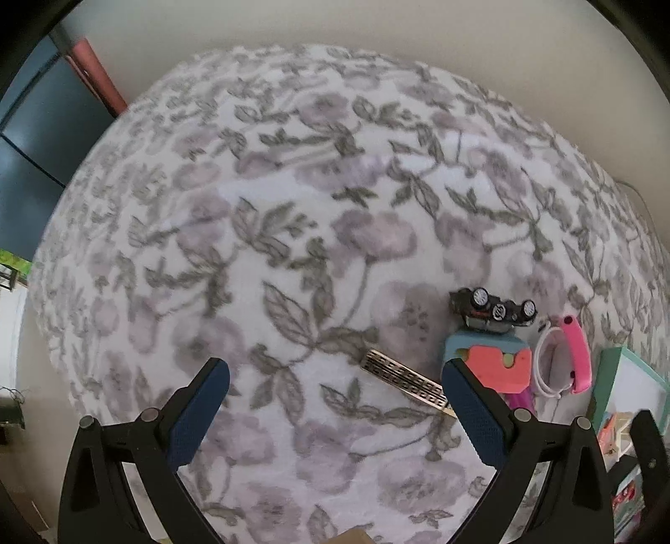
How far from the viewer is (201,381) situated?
85 mm

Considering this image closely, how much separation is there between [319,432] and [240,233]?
17.4 centimetres

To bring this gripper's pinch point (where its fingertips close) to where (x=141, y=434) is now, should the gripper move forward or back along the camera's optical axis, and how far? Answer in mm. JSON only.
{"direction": "back", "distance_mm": 79}

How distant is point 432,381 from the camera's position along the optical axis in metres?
0.17

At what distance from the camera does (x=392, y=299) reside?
188mm

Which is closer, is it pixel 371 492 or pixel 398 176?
pixel 371 492

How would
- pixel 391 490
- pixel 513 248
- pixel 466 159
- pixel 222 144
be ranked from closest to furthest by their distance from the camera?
pixel 391 490, pixel 513 248, pixel 466 159, pixel 222 144

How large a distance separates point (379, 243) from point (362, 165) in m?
0.07

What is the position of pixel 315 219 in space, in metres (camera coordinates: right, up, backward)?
(-0.016, 0.056, -0.208)

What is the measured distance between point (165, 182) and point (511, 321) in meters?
0.37

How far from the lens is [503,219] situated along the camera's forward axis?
0.638 feet

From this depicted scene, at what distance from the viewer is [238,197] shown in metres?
0.21

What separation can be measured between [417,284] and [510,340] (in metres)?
0.09

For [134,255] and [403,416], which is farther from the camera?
[134,255]

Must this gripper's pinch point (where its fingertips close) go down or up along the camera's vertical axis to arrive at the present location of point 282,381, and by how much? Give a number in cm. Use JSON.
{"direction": "down", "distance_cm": 3.4}

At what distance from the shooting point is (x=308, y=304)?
7.54 inches

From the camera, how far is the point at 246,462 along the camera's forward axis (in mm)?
162

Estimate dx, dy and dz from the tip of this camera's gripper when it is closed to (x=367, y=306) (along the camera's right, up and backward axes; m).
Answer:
(0.025, 0.021, -0.057)

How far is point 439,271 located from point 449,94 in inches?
10.16

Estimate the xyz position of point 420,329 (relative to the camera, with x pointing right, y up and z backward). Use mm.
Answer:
(64, -31, -180)

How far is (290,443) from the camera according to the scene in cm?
16.6

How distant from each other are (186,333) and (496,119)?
1.390ft

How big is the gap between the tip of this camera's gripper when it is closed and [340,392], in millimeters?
59

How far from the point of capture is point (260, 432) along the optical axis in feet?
0.55

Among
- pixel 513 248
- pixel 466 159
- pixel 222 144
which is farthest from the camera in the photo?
pixel 222 144

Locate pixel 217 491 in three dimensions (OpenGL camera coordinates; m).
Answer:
(-0.102, -0.179, -0.155)
